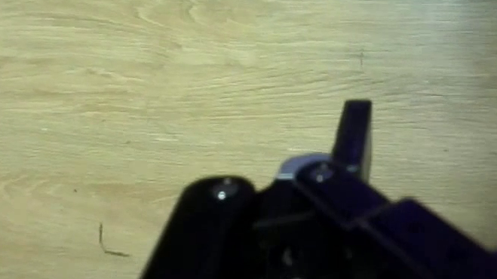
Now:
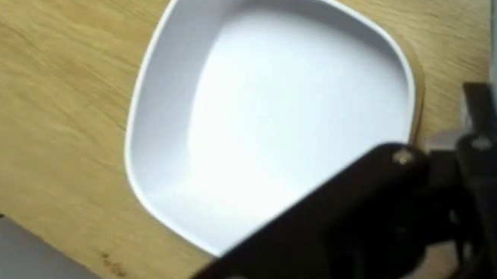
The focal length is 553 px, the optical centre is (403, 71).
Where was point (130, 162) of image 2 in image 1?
out of view
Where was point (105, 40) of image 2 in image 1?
out of view
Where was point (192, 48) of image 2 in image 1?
out of view
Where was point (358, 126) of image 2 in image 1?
out of view
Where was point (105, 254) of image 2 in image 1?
out of view
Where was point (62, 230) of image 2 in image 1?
out of view
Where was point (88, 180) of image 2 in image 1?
out of view
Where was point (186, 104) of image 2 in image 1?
out of view
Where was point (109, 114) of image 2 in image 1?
out of view
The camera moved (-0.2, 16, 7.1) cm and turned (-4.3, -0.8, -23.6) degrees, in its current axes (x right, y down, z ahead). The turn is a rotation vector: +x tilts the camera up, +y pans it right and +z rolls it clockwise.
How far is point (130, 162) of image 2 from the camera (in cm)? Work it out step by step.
Same point in image 1: out of view, so can't triangulate
Estimated depth: about 34.7 cm
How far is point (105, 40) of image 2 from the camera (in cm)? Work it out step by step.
Same point in image 1: out of view, so can't triangulate
Estimated depth: about 42.4 cm
